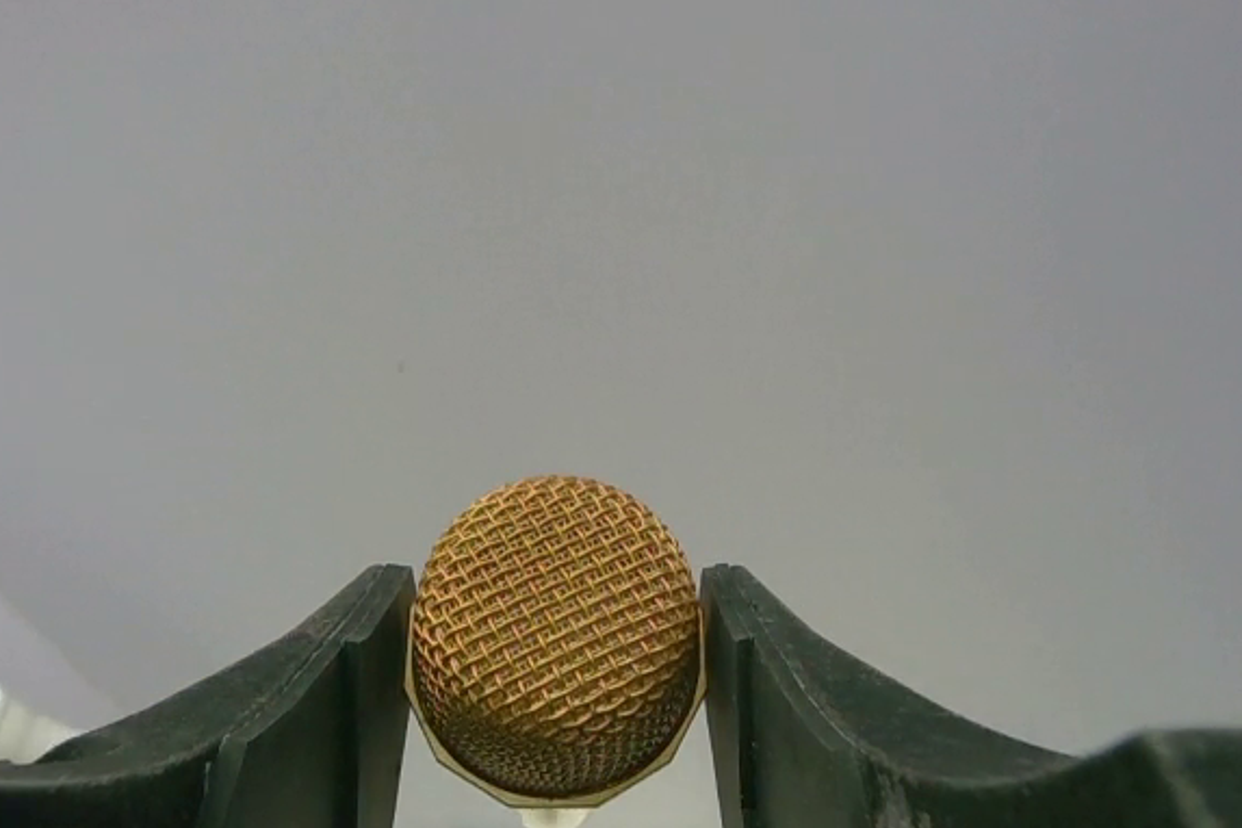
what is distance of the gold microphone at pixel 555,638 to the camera 14.1 centimetres
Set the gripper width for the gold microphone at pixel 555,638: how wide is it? 5.2 centimetres
